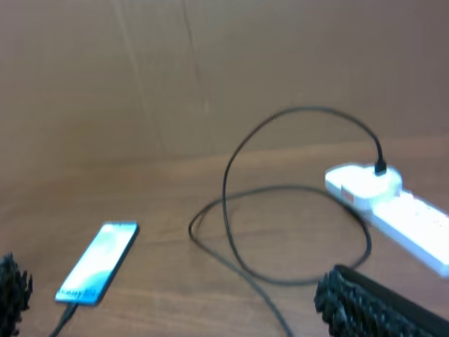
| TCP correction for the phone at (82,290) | left: 14 centimeters, then down: 26 centimeters |
